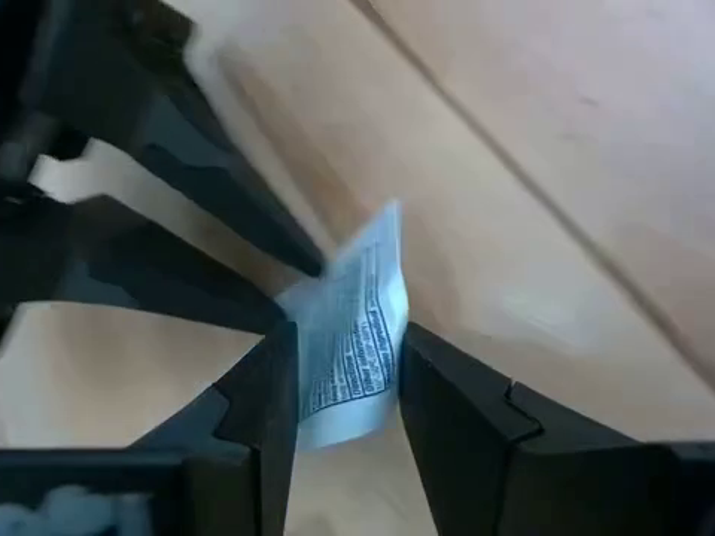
[INFO] camera-to-point column 653, row 283 distance: 97 millimetres.
[INFO] point column 410, row 107 camera depth: 122 millimetres.
[INFO] estimated depth of point column 478, row 155: 114 millimetres.
[INFO] straight-line distance point column 575, row 279 to point column 653, row 283: 13 millimetres.
[INFO] point column 575, row 279 depth: 103 millimetres.
[INFO] camera depth of point column 627, row 191: 100 millimetres.
